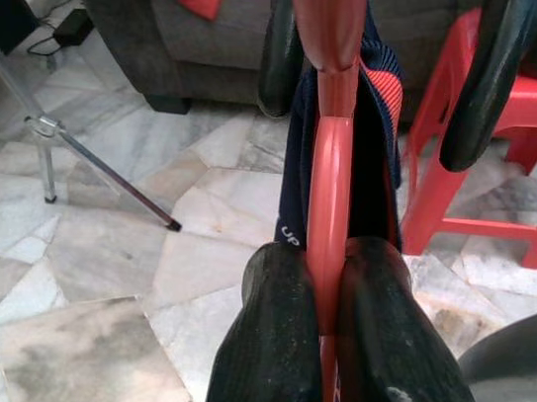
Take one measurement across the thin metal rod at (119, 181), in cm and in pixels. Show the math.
Real size ≈ 34.7 cm
Edge pixels: (57, 131), (179, 229)
Size in the image = √((179 − 57)² + (229 − 131)²) = 156 px
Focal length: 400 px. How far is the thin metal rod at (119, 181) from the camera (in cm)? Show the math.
Distance from the camera = focal length × real size ÷ size in the image = 400 × 34.7 ÷ 156 = 89.0 cm
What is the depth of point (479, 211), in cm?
103.0
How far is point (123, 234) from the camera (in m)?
1.04
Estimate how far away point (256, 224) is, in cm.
102.8
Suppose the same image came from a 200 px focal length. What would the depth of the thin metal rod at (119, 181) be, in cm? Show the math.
Distance from the camera = focal length × real size ÷ size in the image = 200 × 34.7 ÷ 156 = 44.5 cm
